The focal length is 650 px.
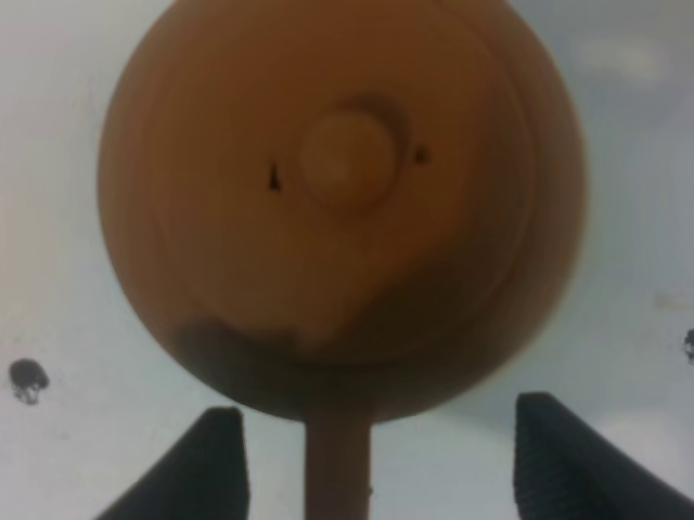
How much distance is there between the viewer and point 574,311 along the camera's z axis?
0.531ft

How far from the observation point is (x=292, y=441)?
0.16 m

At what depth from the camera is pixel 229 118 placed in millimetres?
130

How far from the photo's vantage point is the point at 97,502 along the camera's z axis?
0.16m

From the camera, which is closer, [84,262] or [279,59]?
[279,59]

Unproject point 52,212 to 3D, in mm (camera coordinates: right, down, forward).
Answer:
(-72, -13, 162)

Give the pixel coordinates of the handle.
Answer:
(337, 472)

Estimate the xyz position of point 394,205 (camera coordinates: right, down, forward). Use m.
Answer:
(0.010, -0.012, 0.133)

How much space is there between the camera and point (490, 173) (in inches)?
5.38

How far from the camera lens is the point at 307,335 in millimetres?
133

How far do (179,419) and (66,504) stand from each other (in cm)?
3.5

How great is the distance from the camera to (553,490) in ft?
0.28

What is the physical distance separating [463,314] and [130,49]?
10.1 centimetres

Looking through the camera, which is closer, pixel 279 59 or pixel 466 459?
pixel 279 59

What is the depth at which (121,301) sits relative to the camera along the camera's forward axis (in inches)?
6.36

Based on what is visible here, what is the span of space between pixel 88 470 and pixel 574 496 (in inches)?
4.81

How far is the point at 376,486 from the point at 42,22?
0.14 metres
